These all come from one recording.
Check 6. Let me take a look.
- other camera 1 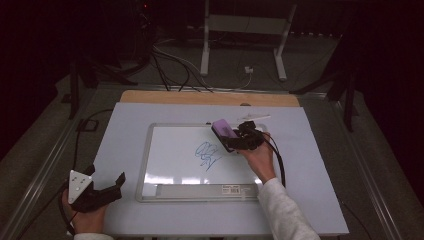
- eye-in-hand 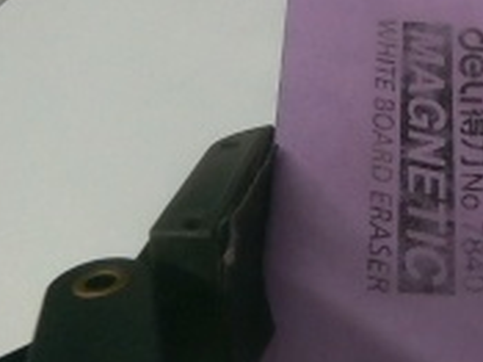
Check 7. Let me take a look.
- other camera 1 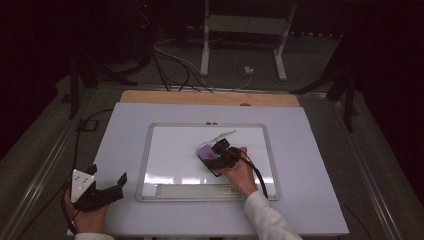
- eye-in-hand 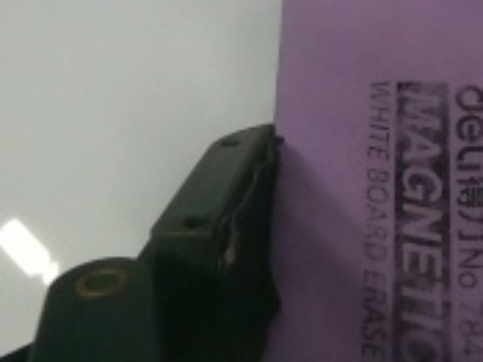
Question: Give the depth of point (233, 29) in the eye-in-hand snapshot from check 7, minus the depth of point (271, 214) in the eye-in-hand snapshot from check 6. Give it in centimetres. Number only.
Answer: 5.5

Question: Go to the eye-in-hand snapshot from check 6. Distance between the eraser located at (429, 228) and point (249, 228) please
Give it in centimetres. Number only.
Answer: 2.5

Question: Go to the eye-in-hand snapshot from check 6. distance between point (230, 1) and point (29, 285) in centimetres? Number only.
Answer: 13.8

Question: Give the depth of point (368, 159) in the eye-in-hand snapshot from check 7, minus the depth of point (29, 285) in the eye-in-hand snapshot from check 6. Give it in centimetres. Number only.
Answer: -14.7

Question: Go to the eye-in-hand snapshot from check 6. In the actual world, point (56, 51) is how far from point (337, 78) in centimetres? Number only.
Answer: 22.5

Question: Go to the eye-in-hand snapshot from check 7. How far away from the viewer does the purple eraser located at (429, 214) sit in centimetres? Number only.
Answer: 8.0

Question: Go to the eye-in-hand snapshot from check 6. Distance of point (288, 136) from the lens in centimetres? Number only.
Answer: 9.0

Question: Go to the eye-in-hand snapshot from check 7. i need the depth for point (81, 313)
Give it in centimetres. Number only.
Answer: 6.6

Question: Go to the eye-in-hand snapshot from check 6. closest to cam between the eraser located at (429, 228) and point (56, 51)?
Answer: eraser located at (429, 228)

